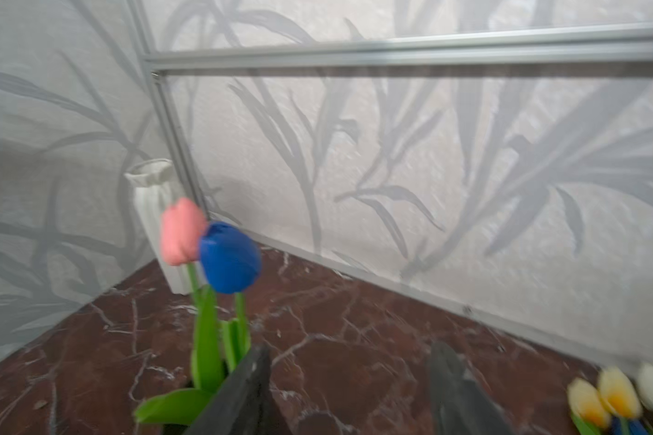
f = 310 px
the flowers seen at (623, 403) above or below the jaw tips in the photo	below
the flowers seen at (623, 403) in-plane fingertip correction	right: 11.8 inches and down: 10.3 inches
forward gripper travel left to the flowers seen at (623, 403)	5.1 inches
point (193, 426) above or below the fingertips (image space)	below
